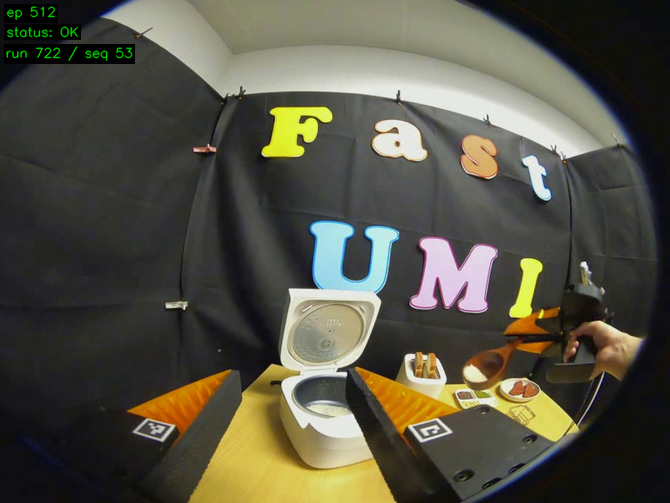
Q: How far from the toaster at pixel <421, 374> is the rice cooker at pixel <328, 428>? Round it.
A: 41 centimetres
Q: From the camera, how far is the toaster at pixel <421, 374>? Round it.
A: 61 centimetres
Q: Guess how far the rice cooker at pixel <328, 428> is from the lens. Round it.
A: 30 centimetres
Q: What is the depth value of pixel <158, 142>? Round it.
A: 60 centimetres
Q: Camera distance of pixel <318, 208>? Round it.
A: 91 centimetres
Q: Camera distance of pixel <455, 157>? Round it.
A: 91 centimetres
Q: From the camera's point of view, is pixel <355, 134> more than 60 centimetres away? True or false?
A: True
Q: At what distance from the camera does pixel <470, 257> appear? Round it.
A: 87 centimetres
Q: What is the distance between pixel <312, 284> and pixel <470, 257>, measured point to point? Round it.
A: 64 centimetres
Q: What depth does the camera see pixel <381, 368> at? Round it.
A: 86 centimetres
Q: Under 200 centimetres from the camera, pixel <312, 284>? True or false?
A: True
